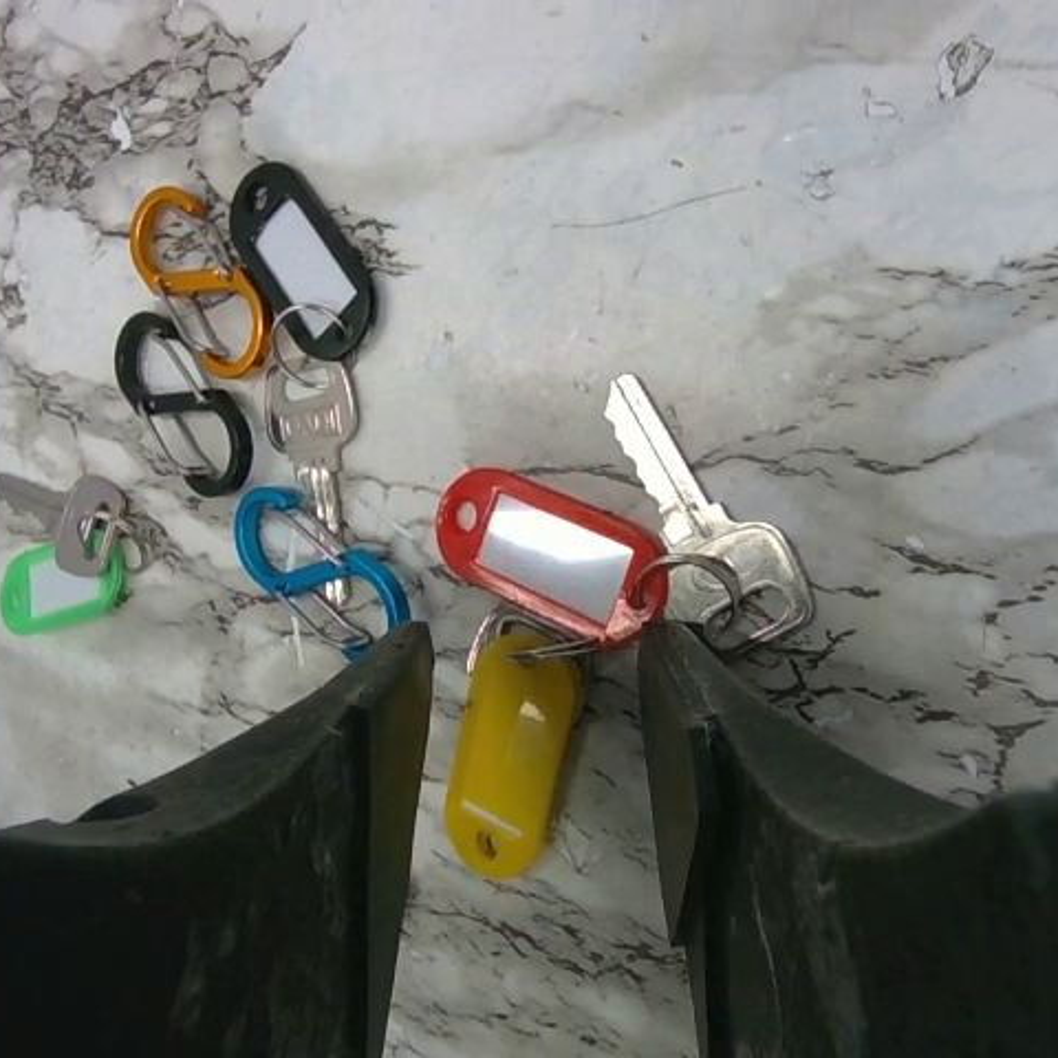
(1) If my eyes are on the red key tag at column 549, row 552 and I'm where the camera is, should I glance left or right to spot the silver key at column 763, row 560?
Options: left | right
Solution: right
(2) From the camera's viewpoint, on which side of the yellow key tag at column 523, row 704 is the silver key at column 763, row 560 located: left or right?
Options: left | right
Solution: right
